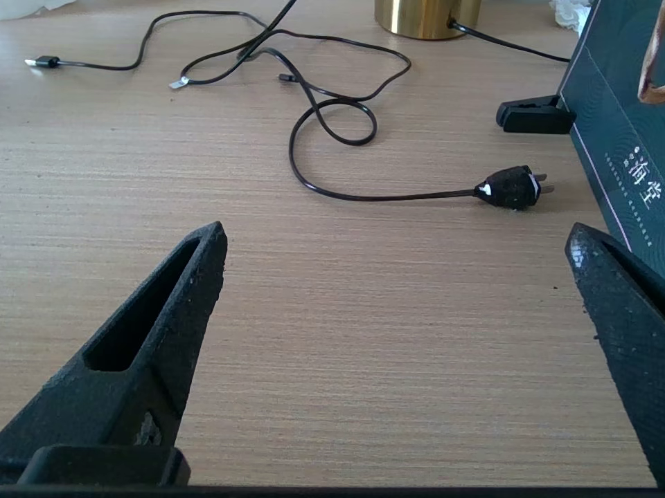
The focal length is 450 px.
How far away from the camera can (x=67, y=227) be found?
0.340 meters

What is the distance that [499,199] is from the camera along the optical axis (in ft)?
1.094

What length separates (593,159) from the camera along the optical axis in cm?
36.2

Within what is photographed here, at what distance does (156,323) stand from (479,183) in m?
0.297

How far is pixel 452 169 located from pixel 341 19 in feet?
0.944

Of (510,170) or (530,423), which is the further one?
(510,170)

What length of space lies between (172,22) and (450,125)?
36.2 cm

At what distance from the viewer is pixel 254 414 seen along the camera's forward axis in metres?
0.249

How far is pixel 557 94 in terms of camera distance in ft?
1.338

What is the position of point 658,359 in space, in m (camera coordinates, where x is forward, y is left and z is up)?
(0.080, -0.062, -0.021)

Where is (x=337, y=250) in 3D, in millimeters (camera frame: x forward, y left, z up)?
(323, -4, -1)

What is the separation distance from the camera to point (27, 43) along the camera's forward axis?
512 mm

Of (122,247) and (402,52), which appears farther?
(402,52)

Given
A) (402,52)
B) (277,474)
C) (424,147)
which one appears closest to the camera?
(277,474)

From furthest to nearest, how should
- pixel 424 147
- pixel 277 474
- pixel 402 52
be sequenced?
pixel 402 52 > pixel 424 147 > pixel 277 474

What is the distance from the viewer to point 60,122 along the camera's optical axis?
422 millimetres

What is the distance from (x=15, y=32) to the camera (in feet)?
1.734

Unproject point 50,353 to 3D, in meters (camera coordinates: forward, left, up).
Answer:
(0.276, 0.167, -0.063)

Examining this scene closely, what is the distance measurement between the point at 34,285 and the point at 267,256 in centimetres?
15.3

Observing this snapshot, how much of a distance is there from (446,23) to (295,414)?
454 mm

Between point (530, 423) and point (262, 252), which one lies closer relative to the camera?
point (530, 423)

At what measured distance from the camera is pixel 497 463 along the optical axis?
0.750 ft

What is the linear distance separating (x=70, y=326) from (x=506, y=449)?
268 mm
